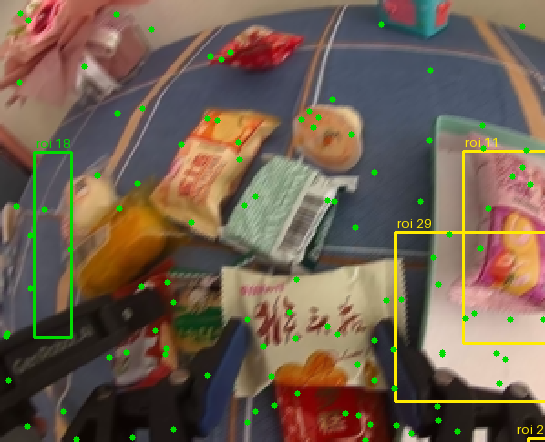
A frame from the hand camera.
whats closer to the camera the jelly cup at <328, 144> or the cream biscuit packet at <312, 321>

The cream biscuit packet

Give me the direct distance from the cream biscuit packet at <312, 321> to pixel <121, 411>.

Roughly 3.3 inches

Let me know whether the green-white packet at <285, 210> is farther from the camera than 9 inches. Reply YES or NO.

NO

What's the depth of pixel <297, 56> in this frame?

Roughly 9.9 inches

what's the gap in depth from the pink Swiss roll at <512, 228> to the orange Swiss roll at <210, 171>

Roughly 3.2 inches

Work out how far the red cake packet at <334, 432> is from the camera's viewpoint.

Roughly 4.0 inches

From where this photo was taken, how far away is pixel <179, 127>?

Roughly 10.1 inches

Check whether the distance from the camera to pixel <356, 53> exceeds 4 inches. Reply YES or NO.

YES

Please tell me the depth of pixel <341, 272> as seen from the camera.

Roughly 4.7 inches

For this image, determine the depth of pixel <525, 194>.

Roughly 3.7 inches

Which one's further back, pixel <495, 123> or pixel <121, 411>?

Pixel <495, 123>

